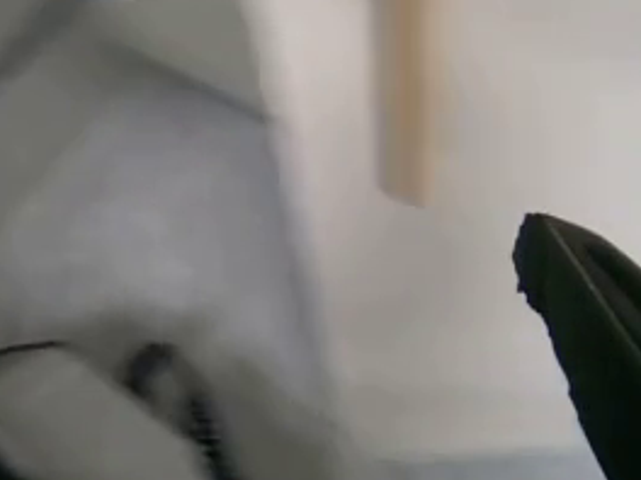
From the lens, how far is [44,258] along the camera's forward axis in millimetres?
914

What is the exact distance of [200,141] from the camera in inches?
37.92

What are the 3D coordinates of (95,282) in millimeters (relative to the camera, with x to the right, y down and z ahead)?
(-258, 49, 891)

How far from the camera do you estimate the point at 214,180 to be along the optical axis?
0.94 meters

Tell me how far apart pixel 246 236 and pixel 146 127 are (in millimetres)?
207

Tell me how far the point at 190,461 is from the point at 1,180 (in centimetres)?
58.7

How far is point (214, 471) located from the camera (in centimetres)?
53.6

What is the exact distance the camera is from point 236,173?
3.079 feet

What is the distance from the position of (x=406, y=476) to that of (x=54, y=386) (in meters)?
0.35

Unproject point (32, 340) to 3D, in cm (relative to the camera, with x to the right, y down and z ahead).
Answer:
(-32.6, 11.5, 86.7)

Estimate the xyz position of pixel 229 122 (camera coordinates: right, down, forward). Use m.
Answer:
(-0.113, -0.143, 0.970)

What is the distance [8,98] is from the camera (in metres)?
0.93

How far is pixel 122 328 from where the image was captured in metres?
0.86

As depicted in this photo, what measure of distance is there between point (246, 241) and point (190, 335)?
0.12 metres

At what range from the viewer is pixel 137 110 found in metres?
0.99

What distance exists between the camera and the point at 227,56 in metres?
0.86
